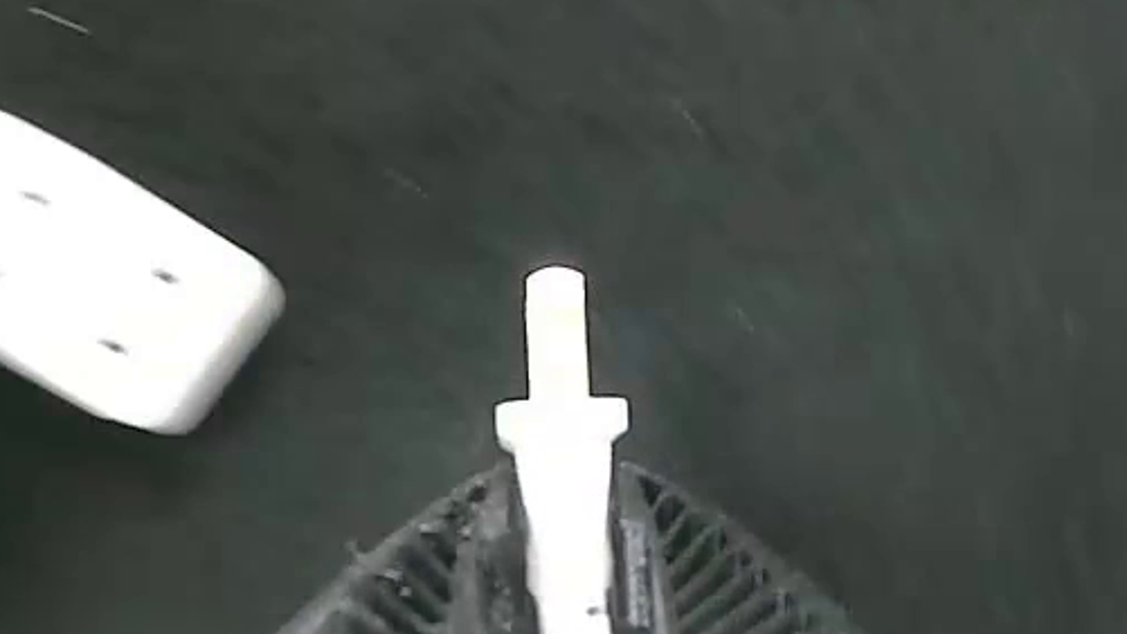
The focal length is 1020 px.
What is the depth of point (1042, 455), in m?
0.195
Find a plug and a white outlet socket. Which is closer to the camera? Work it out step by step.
Plug: at (559, 515), depth ~ 12.0 cm
White outlet socket: at (93, 304), depth ~ 14.2 cm
Comparison: 12.0 < 14.2
Closer to the camera: plug
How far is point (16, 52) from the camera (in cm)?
16.0
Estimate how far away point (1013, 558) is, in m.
0.192
